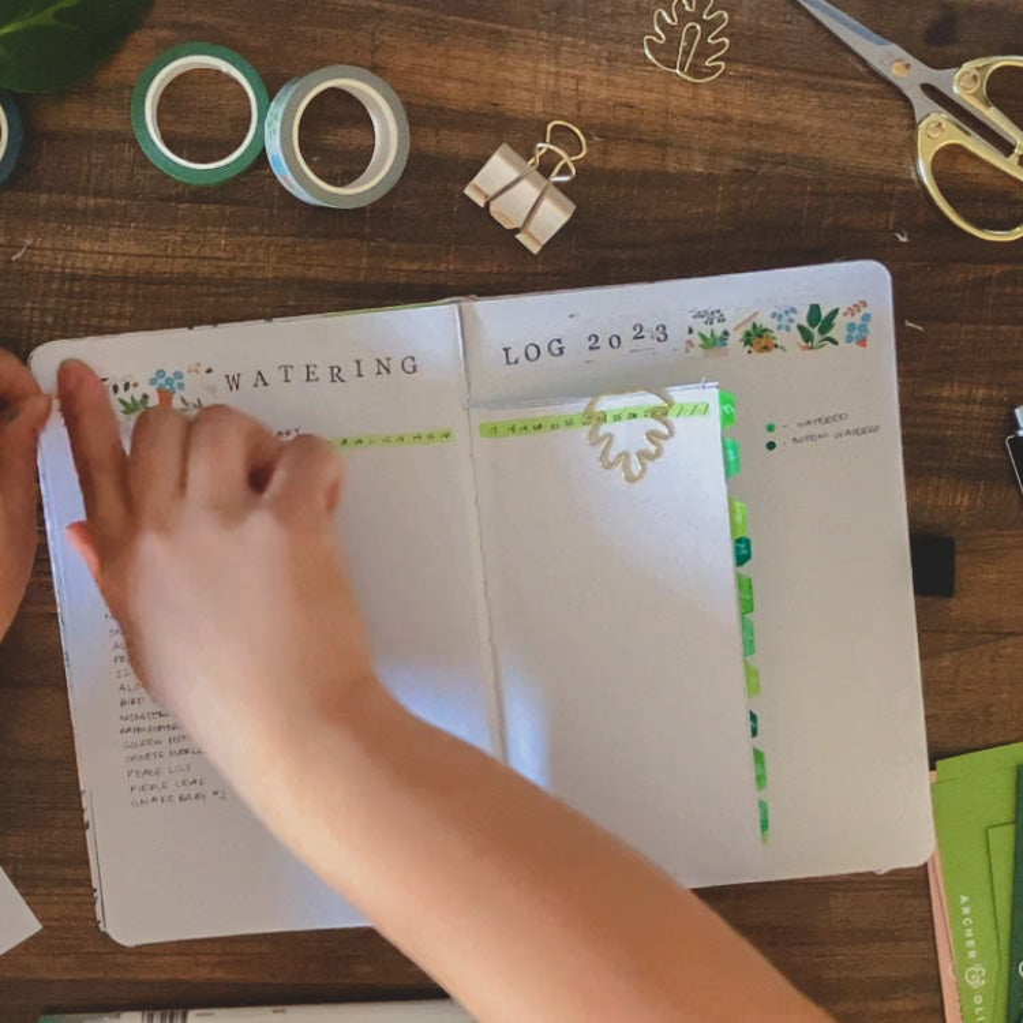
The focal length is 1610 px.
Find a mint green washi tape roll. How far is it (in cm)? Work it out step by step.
Position in the image: (164, 79)
Opposite edges: (184, 42), (210, 183)
Size in the image = sqrt((210 - 184)^2 + (183 - 42)^2) = 143 px
Real size: about 4.8 cm
Distance from the camera = focal length * real size / size in the image = 1610 * 4.8 / 143 = 54.0 cm
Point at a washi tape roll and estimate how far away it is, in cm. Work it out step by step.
Position in the image: (381, 127)
Opposite edges: (266, 130), (408, 143)
Size in the image = sqrt((408 - 266)^2 + (143 - 130)^2) = 143 px
Real size: about 4.7 cm
Distance from the camera = focal length * real size / size in the image = 1610 * 4.7 / 143 = 52.9 cm
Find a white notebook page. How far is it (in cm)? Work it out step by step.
Position in the image: (393, 576)
Opposite edges: (142, 941), (382, 314)
Size in the image = sqrt((382 - 142)^2 + (941 - 314)^2) = 671 px
Real size: about 23.2 cm
Distance from the camera = focal length * real size / size in the image = 1610 * 23.2 / 671 = 55.7 cm
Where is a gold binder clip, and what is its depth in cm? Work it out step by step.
Position in the image: (529, 188)
Opposite edges: (501, 225), (576, 127)
Size in the image = sqrt((576 - 501)^2 + (225 - 127)^2) = 123 px
Real size: about 4.2 cm
Distance from the camera = focal length * real size / size in the image = 1610 * 4.2 / 123 = 55.0 cm
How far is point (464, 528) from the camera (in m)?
0.55
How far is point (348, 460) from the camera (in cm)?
55.3
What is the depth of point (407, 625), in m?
0.56
